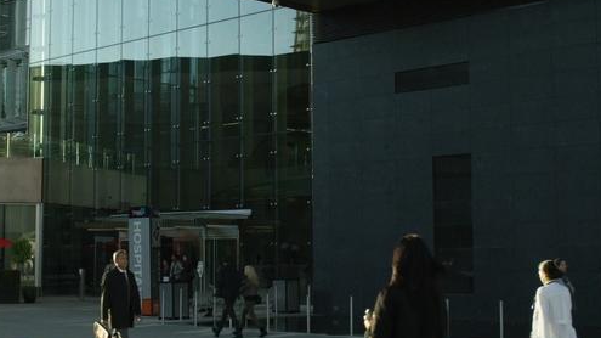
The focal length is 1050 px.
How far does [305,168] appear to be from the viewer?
101 feet

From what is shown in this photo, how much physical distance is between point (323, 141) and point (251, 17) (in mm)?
8122

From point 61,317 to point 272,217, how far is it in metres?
6.92

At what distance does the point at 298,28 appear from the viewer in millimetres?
31284

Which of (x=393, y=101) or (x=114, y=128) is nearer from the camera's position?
(x=393, y=101)

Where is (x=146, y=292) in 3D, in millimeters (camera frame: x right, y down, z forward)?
(-4015, 3207, 27177)

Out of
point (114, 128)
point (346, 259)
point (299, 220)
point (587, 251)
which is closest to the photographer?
point (587, 251)

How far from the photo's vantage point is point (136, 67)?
37444 millimetres

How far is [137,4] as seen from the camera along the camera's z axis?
122 feet

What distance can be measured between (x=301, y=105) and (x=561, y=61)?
1091 centimetres

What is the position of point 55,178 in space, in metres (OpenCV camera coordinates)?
(-9.96, 0.38, 42.07)

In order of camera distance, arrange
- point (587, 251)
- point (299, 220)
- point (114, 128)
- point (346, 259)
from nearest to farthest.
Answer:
1. point (587, 251)
2. point (346, 259)
3. point (299, 220)
4. point (114, 128)

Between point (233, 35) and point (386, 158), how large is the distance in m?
10.5

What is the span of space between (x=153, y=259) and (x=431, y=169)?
8.01 metres

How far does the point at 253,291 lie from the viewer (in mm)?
22132

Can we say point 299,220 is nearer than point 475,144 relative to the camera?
No

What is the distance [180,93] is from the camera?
35543 mm

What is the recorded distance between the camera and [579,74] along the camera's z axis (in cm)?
2122

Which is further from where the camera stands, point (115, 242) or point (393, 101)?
point (115, 242)

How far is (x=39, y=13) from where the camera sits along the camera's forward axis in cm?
4214

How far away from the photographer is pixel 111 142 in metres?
38.9

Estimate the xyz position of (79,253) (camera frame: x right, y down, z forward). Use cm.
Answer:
(-875, 335, 4118)

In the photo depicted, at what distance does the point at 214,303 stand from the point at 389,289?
19069 millimetres
